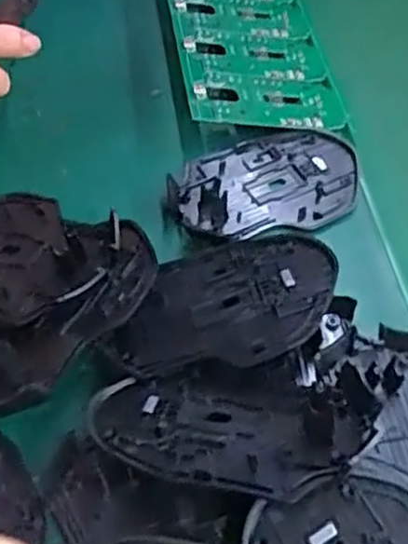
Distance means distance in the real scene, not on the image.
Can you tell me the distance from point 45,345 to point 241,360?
89 mm

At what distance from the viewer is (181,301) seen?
355 millimetres

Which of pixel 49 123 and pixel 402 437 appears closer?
pixel 402 437

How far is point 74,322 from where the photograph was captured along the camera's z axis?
0.337 metres

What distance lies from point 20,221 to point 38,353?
9.2cm

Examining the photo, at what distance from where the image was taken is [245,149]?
42.6 cm

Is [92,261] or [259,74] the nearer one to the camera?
[92,261]

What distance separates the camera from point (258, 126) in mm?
431

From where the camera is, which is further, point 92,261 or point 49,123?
point 49,123

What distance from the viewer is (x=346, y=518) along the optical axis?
279 mm

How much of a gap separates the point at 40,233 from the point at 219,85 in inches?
5.92

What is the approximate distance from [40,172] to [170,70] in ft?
0.375

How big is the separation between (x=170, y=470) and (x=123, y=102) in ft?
0.863

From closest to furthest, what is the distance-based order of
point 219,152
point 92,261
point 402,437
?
point 402,437, point 92,261, point 219,152

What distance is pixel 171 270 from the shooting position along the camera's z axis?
0.371 m

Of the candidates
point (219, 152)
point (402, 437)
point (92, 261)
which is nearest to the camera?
point (402, 437)

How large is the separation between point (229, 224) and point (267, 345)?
0.292 feet

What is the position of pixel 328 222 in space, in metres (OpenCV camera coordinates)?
(0.069, -0.028, 0.400)

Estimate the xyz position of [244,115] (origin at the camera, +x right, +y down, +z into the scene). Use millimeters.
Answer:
(25, -97, 434)

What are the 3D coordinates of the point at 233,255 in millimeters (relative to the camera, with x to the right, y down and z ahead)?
(15, -9, 369)

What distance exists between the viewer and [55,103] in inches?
17.97

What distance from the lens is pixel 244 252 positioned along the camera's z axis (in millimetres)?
368

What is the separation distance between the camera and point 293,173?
0.417m
